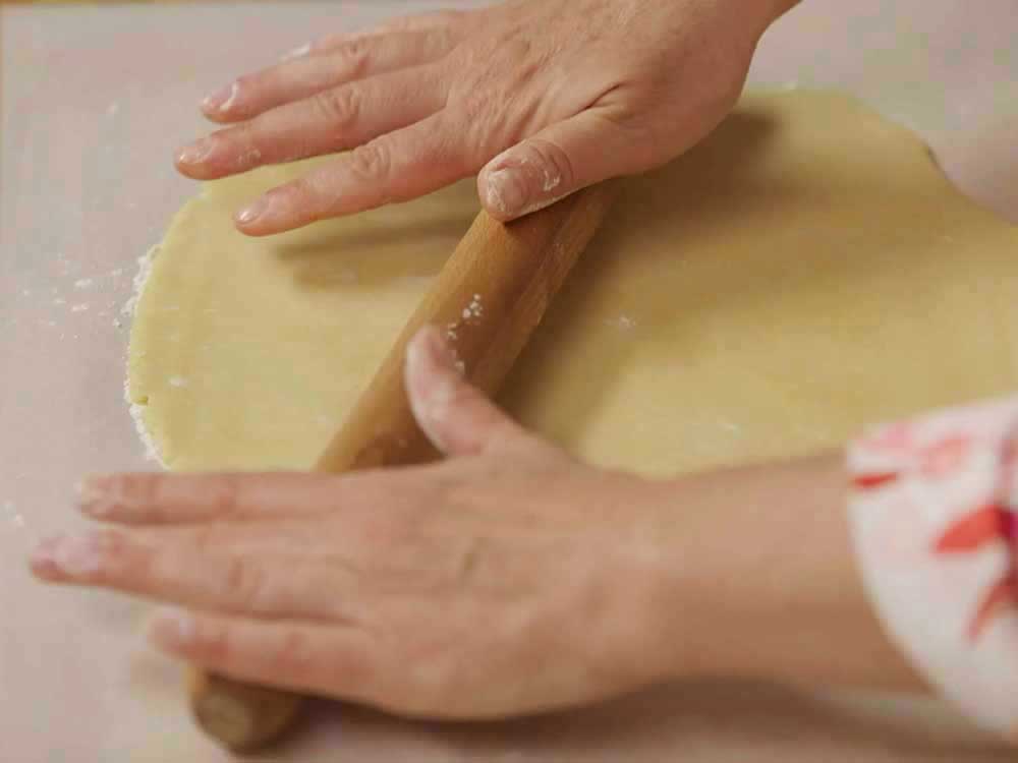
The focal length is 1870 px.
shallower of the spot at pixel (306, 117) and the wooden rolling pin @ (385, 418) = wooden rolling pin @ (385, 418)
estimated 3D distance, the spot at pixel (1003, 353) to the wooden rolling pin @ (385, 418) (cm) = 20
the spot at pixel (471, 36) vs the spot at pixel (245, 412) nearer camera = spot at pixel (245, 412)
